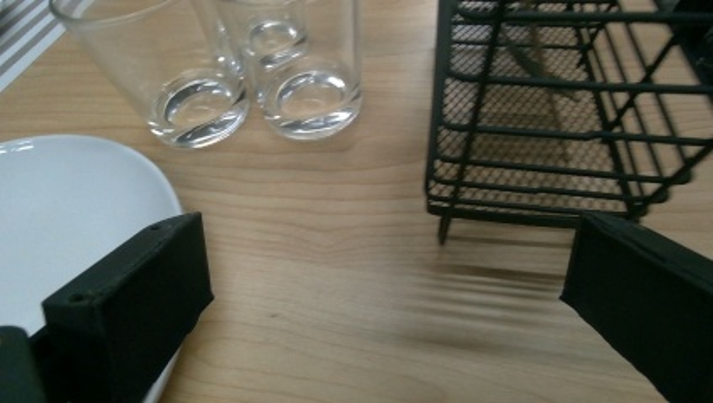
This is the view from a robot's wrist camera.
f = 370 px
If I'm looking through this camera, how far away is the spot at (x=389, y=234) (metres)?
In this image, the depth of the spot at (x=389, y=234) is roughly 0.179 metres.
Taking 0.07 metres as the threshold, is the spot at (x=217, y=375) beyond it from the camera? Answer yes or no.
Yes.
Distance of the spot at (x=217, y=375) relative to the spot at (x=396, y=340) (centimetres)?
Measured in 3D, the distance from the spot at (x=396, y=340) to the spot at (x=217, y=375) is 7.4 centimetres.
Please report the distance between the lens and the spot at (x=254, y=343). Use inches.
The camera is separated from the spot at (x=254, y=343) by 6.1 inches.
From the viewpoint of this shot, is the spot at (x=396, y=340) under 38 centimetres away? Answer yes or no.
Yes.
